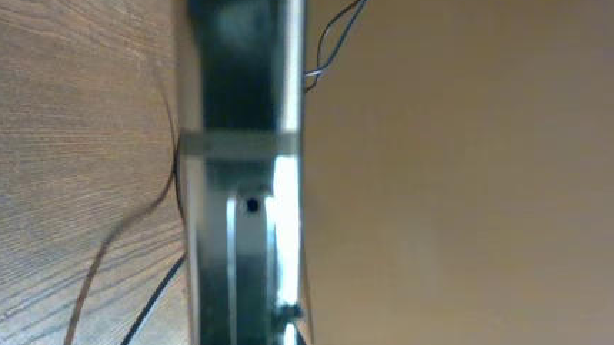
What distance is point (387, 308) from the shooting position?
38.20 inches

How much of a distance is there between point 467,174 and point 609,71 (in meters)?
0.285

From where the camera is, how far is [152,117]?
36.7cm

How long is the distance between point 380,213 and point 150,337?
0.673 meters

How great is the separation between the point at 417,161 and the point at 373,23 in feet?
0.920

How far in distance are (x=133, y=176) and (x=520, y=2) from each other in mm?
790

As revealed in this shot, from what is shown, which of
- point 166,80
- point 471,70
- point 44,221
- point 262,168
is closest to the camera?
point 262,168

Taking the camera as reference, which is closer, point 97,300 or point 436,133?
point 97,300

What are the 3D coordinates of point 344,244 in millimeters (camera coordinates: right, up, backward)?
(75, -149, -971)

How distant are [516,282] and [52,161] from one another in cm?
88.6

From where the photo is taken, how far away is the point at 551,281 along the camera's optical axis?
90.4cm

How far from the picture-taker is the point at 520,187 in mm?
892

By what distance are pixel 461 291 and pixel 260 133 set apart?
961 mm

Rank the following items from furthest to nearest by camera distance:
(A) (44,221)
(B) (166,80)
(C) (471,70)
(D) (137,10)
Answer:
(C) (471,70), (B) (166,80), (D) (137,10), (A) (44,221)

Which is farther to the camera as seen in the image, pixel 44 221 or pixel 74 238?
pixel 74 238

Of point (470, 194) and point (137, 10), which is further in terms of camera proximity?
point (470, 194)

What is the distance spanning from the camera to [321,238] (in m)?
0.980

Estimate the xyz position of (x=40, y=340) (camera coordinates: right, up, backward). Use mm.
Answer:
(-134, -85, -219)

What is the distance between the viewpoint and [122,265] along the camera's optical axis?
30.1cm

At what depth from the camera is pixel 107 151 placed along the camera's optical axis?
0.975 feet

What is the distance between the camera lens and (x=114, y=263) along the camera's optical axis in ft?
0.956

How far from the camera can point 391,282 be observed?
961 millimetres

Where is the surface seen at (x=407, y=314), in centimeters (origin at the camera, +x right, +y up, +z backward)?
(20.2, -28.9, -96.3)
